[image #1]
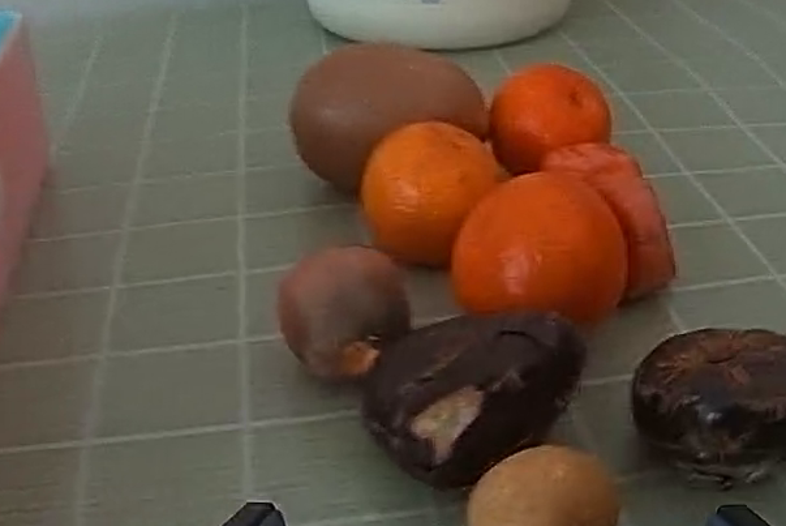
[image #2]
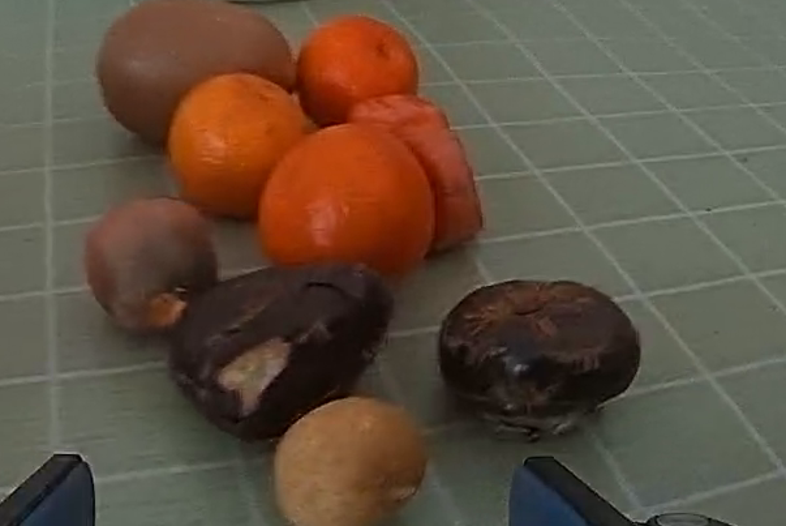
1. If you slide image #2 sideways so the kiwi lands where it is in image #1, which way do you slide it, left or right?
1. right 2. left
1
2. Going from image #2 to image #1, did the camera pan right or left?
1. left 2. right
1
